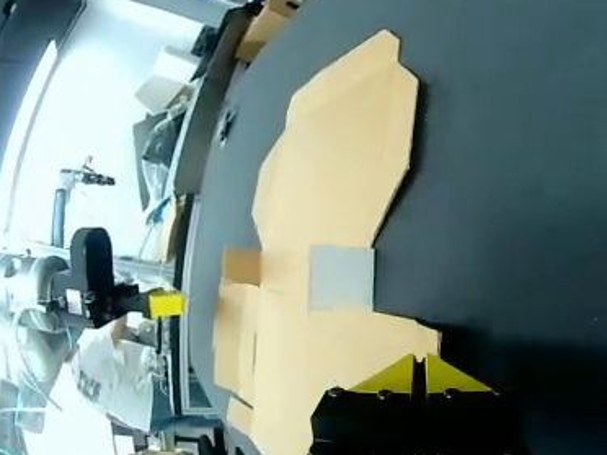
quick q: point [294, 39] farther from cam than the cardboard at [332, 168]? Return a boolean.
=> True
